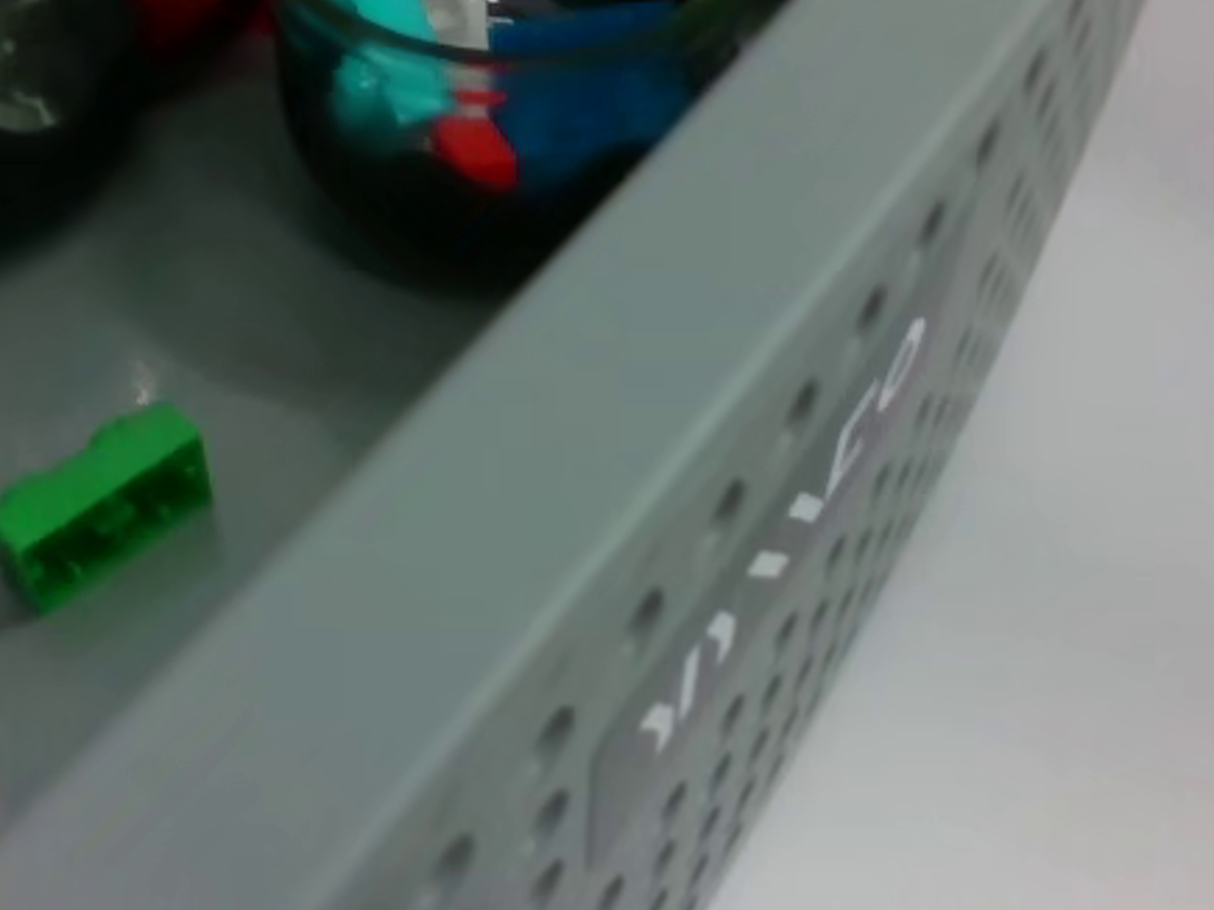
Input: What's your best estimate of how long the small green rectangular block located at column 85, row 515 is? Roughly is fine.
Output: approx. 3 cm
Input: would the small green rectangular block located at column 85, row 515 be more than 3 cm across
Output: no
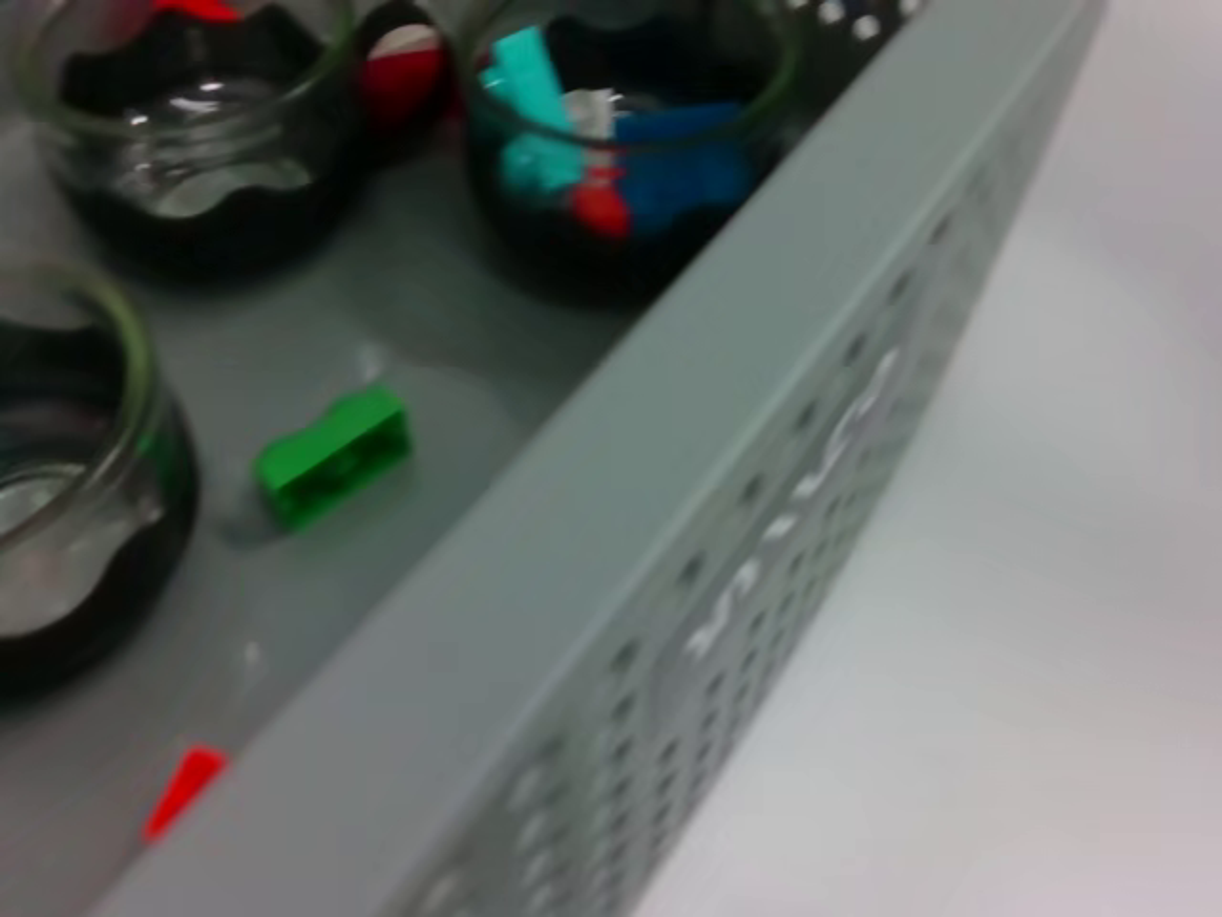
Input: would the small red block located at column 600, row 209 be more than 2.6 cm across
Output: no
